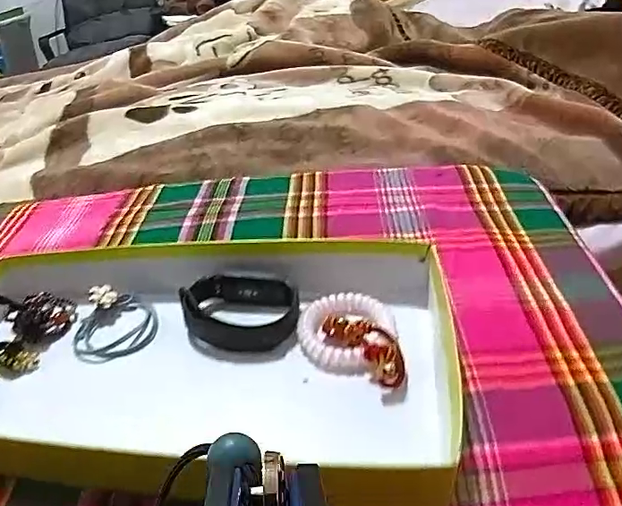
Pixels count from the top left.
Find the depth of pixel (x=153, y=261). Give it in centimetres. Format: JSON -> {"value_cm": 32.4}
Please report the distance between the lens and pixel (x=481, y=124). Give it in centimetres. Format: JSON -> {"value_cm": 72.3}
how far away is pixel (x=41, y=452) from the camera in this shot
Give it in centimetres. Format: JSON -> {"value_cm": 19.5}
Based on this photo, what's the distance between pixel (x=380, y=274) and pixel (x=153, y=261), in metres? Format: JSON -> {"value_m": 0.135}
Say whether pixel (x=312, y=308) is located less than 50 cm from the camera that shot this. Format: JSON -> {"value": true}
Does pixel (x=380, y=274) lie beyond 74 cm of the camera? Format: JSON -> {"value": false}
